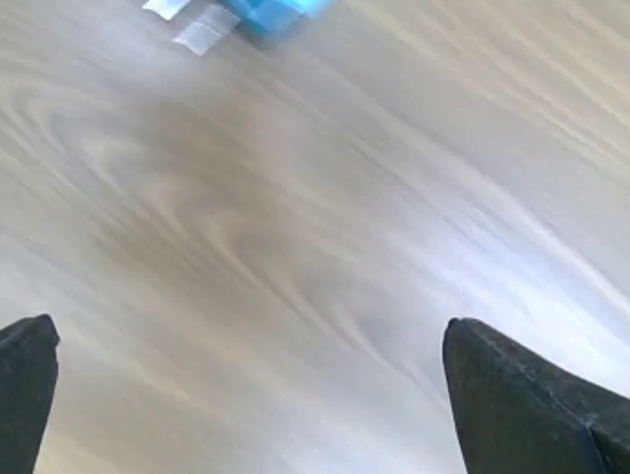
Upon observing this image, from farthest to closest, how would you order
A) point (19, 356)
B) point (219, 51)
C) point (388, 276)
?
point (388, 276) → point (219, 51) → point (19, 356)

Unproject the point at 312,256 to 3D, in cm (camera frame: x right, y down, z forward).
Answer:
(-0.1, 0.6, 23.9)

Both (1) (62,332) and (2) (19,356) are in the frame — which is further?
(1) (62,332)

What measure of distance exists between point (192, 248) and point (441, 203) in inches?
3.33

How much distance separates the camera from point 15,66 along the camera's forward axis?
0.21m

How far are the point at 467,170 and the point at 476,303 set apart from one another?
0.05 m

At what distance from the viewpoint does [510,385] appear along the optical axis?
11.4 cm

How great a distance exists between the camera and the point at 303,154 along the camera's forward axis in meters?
0.23

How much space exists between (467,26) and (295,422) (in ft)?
0.47

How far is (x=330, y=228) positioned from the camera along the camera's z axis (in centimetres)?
23.8

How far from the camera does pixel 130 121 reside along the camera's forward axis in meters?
0.22

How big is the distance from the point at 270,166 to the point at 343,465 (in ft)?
0.36

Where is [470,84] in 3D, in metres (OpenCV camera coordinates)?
(0.051, -0.050, 0.237)

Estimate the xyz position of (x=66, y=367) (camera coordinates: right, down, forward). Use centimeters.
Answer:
(-8.3, 4.4, 23.3)

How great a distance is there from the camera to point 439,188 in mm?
241

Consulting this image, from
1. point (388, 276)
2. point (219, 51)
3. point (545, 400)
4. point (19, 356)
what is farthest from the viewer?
point (388, 276)

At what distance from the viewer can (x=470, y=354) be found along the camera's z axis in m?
0.14

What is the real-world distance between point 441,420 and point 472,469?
123mm

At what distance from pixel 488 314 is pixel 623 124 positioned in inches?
3.08

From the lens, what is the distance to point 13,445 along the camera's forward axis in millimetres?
124

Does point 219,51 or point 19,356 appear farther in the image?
point 219,51

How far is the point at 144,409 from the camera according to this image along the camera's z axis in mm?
240
